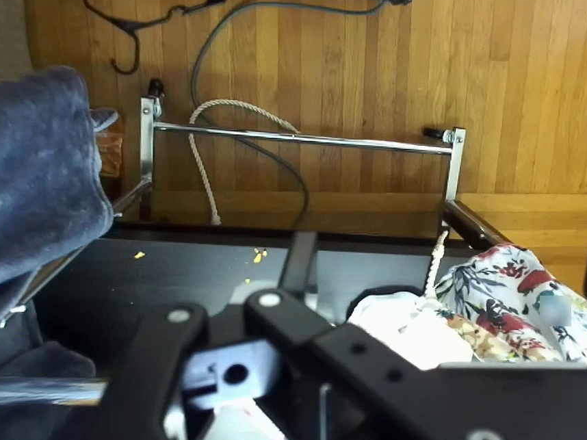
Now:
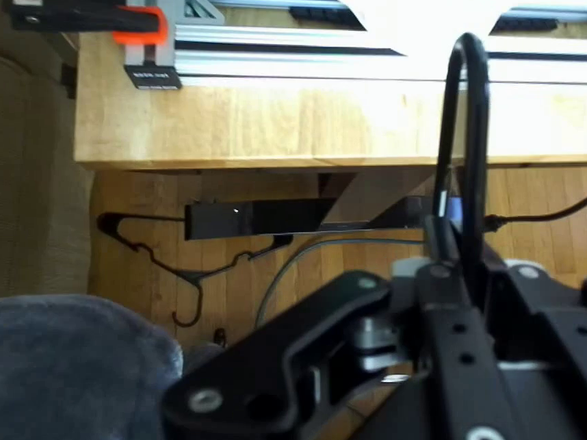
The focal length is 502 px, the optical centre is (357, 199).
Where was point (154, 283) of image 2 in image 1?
[90, 29]
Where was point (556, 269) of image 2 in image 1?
[490, 55]
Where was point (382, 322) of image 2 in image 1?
on the gripper
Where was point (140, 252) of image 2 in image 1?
out of view
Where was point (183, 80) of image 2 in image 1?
out of view
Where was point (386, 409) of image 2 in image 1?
on the gripper
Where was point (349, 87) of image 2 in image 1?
out of view
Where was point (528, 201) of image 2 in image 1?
out of view
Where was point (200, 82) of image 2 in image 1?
out of view
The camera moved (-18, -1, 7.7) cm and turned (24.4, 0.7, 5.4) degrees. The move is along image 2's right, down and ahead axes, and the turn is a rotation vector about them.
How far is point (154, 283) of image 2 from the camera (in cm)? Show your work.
Match in image 1: (90, 29)
Lens distortion: small
Corrected for the turn = (90, 29) rotated by (-24.4, -0.7, -5.4) degrees = (88, 273)
Disparity in x = 88 - 154 = -66 px
Pixels from centre = 88 - 357 = -269 px
Depth = (focal length * move right - pixels from centre * move ahead) / disparity = (502 * (-18) - (-269) * 7.7) / (-66) = (-9036 - (-2071.3)) / (-66) = -6964.7 / (-66) = 105.5 cm
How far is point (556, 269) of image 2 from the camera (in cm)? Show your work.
Match in image 1: (490, 55)
Lens distortion: small
Corrected for the turn = (490, 55) rotated by (-24.4, -0.7, -5.4) degrees = (475, 262)
Disparity in x = 475 - 556 = -81 px
Pixels from centre = 475 - 357 = 118 px
Depth = (focal length * move right - pixels from centre * move ahead) / disparity = (502 * (-18) - 118 * 7.7) / (-81) = (-9036 - 908.6) / (-81) = -9944.6 / (-81) = 122.8 cm
